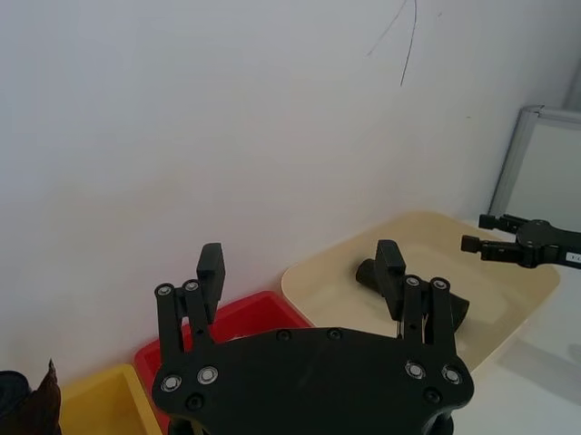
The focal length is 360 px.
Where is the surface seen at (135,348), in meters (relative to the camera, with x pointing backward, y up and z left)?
(-0.403, -0.148, 0.175)

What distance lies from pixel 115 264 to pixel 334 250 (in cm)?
33.0

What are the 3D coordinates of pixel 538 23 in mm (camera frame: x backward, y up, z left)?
(-694, 385, -489)

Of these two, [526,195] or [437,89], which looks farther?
[526,195]

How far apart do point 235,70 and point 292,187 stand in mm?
165

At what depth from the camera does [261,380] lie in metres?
0.105

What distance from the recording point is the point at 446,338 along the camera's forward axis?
0.132m

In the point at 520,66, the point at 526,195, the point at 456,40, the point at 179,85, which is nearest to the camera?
the point at 179,85

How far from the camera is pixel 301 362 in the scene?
0.110 m

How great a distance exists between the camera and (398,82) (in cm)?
49.7

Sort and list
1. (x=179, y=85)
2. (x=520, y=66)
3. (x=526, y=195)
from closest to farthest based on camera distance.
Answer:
(x=179, y=85) → (x=520, y=66) → (x=526, y=195)

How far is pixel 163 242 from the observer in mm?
371

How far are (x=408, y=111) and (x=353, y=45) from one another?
0.169m

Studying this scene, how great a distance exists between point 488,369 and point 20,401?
1.684ft

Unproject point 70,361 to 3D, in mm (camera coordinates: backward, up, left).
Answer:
(-357, -144, 221)

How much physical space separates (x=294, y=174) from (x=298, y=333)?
342 mm

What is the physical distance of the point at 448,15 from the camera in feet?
1.649

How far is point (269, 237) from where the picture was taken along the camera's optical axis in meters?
0.470

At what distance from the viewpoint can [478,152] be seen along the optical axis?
77.9cm

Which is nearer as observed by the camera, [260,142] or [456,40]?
[260,142]

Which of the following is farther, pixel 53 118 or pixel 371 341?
pixel 53 118

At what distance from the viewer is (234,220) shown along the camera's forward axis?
16.52 inches

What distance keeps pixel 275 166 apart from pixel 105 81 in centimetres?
20.0
